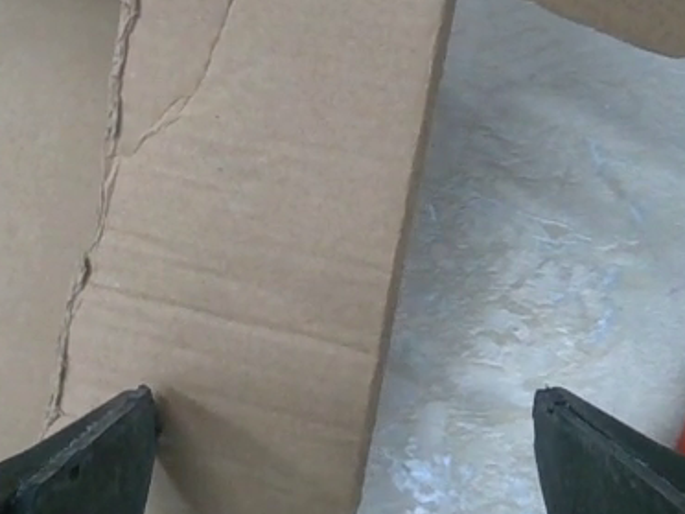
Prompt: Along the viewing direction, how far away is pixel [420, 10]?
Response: The depth is 13.6 cm.

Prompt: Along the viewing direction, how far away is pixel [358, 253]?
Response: The depth is 14.2 cm.

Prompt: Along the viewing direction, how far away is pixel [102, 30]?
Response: The depth is 20.0 cm.

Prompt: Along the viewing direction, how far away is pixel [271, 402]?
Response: The depth is 14.7 cm.

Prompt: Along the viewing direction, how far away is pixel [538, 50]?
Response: The depth is 19.5 cm.

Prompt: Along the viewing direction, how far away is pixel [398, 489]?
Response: The depth is 21.2 cm.

